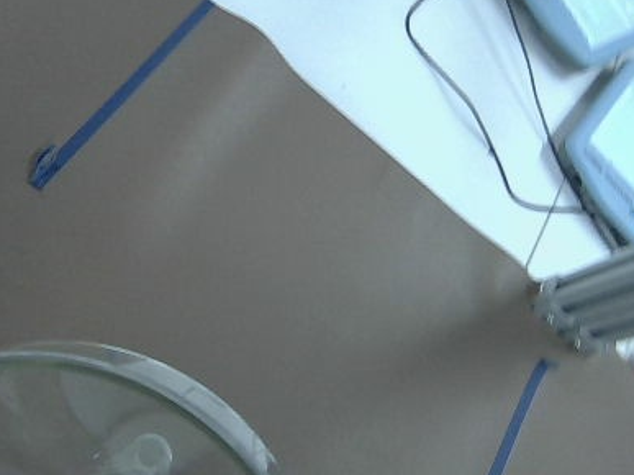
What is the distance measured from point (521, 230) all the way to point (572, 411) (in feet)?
0.80

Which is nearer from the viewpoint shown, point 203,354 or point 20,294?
point 20,294

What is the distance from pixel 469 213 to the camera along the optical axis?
81.0 centimetres

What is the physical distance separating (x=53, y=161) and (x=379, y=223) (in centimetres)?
25.6

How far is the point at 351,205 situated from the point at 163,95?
0.17 metres

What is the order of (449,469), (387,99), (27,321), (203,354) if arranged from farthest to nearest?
(387,99), (449,469), (203,354), (27,321)

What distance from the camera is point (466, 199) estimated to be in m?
0.81

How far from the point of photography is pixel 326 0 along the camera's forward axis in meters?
0.82

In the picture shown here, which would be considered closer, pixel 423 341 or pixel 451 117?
pixel 423 341

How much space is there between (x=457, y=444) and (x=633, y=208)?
1.413 feet

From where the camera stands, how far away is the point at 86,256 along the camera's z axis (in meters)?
0.49

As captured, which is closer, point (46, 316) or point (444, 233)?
point (46, 316)

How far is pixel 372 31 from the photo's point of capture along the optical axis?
2.750 ft

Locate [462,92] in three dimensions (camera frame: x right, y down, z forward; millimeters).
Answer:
(163, -163, 867)

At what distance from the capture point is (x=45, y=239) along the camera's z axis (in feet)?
1.59

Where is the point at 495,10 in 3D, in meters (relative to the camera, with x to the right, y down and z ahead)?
(0.216, -0.276, 0.939)

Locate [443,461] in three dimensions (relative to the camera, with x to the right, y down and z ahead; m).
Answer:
(0.092, 0.164, 0.572)

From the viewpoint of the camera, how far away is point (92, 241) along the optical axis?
501 mm

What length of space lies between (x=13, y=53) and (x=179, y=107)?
12.3cm

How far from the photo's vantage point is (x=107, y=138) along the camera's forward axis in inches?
20.88

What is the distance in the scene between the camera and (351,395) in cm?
55.4

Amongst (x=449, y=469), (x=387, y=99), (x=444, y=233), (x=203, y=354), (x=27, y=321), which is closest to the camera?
(x=27, y=321)

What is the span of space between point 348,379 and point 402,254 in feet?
0.38
